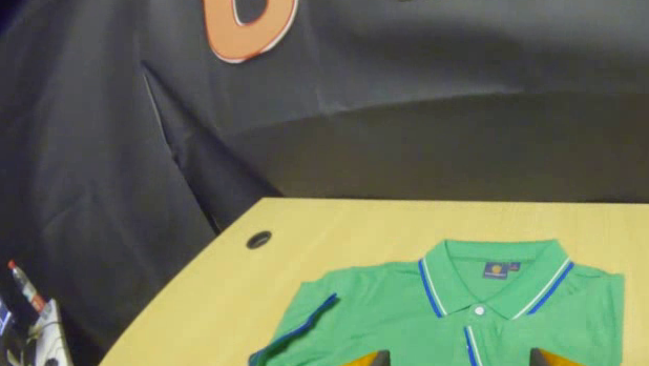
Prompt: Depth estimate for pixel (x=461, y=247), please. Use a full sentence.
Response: Measured from the camera, pixel (x=461, y=247) is 38.8 cm away.

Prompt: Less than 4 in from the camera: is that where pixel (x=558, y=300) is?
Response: no

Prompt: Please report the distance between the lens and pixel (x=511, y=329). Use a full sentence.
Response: The z-distance from the camera to pixel (x=511, y=329) is 24.9 cm.

